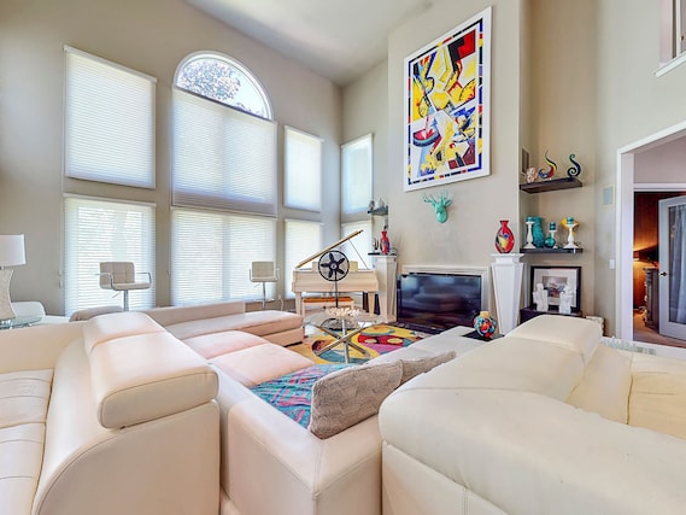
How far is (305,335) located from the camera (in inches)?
168

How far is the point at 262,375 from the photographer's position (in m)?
1.90

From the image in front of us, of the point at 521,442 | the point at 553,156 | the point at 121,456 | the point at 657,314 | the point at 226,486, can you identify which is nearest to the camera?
the point at 521,442

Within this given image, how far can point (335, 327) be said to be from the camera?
130 inches

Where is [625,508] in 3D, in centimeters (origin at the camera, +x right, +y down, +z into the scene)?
(42, 38, 47)

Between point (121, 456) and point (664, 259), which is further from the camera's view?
point (664, 259)

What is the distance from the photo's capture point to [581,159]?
3.88 metres

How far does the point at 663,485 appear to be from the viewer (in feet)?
1.57

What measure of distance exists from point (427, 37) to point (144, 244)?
514 centimetres

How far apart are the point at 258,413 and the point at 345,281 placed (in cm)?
380

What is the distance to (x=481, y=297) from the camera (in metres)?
4.06

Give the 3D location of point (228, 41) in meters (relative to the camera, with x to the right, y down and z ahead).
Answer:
(-1.92, -3.62, 5.35)

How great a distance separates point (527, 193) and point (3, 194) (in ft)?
20.5

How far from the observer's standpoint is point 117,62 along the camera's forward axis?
14.3ft

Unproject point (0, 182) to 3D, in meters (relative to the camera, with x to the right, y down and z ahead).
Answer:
(-3.83, -0.84, 3.62)

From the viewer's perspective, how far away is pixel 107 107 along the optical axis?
4.27 m

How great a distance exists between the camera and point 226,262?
5363mm

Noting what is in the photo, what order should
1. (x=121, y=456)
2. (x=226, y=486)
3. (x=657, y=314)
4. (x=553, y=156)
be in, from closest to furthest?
(x=121, y=456) → (x=226, y=486) → (x=553, y=156) → (x=657, y=314)

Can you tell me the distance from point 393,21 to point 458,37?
1.26m

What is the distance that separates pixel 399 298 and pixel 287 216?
272 centimetres

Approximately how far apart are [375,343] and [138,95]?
184 inches

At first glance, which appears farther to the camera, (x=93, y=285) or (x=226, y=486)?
(x=93, y=285)

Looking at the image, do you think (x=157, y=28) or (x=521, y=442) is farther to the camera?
(x=157, y=28)
